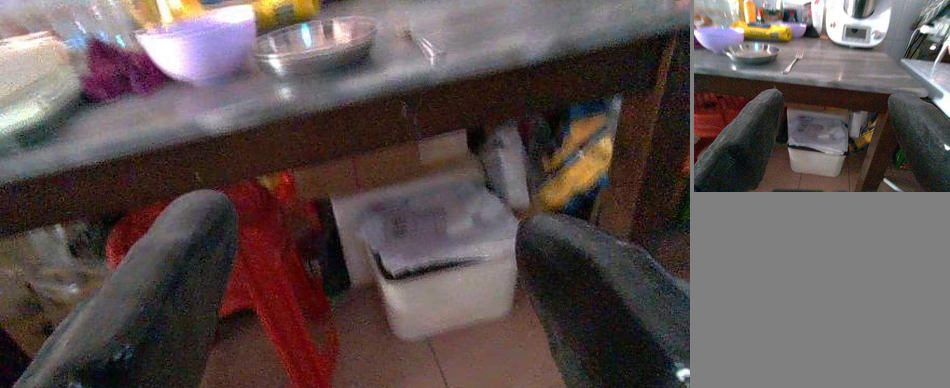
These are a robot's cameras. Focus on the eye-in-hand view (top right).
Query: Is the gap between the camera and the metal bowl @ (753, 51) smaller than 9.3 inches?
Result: no
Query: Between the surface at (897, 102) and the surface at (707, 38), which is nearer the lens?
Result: surface at (897, 102)
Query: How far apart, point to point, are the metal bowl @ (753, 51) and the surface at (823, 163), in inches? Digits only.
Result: 27
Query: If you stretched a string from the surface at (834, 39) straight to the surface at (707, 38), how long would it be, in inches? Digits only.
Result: 19
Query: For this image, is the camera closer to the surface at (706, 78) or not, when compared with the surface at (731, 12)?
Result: yes
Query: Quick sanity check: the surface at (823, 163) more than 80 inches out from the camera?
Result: no
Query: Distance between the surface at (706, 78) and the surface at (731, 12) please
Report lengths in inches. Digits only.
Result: 27
